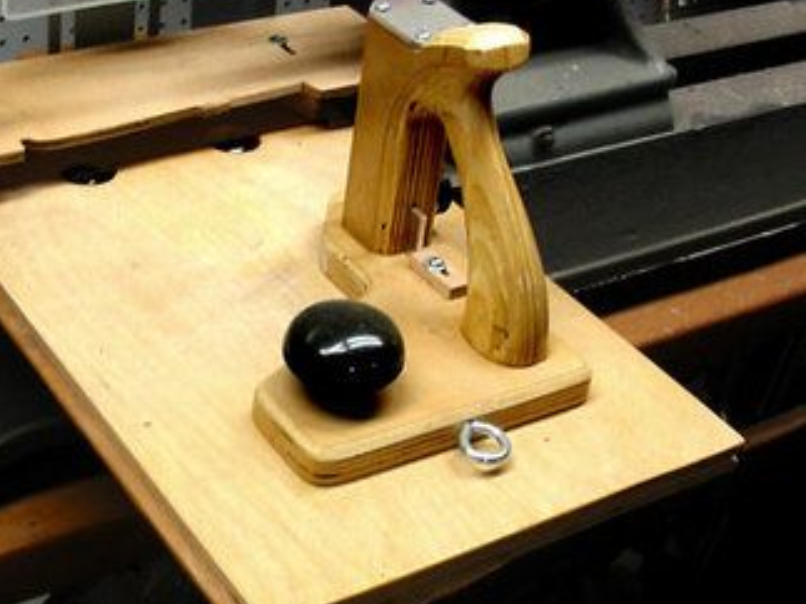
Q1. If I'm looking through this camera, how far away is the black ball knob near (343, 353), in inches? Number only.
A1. 42.4

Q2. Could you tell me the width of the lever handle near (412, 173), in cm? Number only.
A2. 8.9

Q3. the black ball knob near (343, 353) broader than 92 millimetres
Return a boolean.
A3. False

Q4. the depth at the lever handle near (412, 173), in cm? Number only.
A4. 120.8

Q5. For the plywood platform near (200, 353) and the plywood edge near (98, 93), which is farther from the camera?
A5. plywood edge

